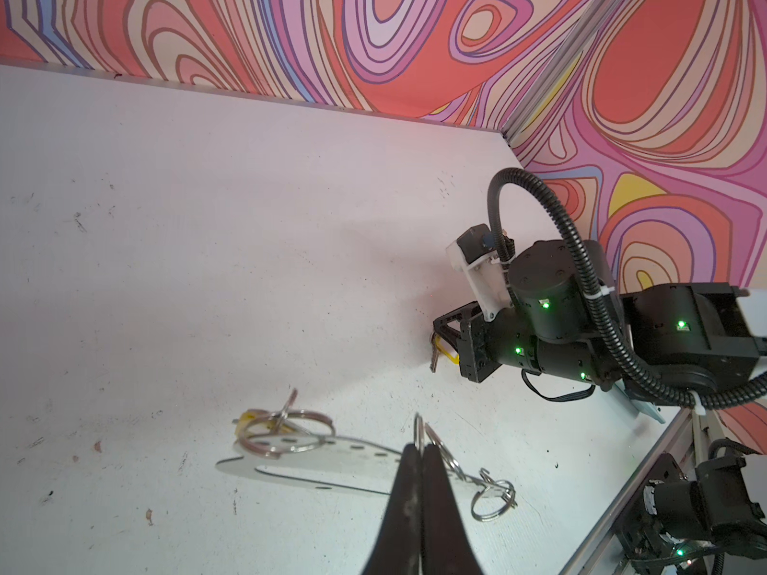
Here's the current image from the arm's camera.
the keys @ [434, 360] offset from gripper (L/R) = right by 23 mm
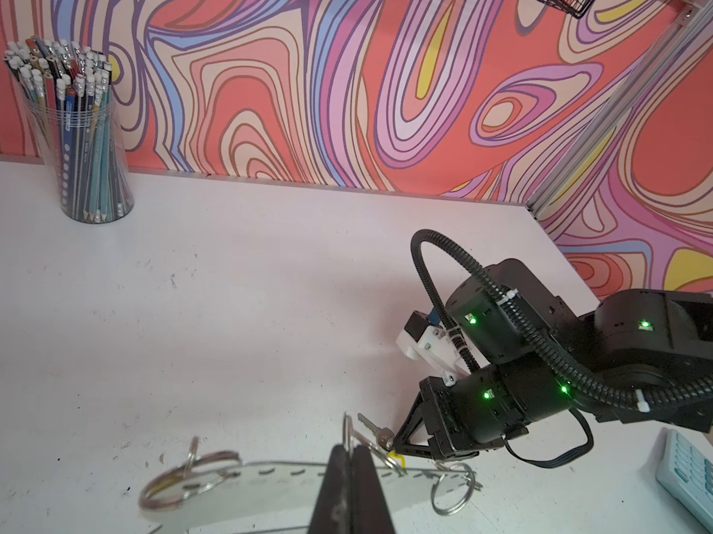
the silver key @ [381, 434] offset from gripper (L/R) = right by 42 mm
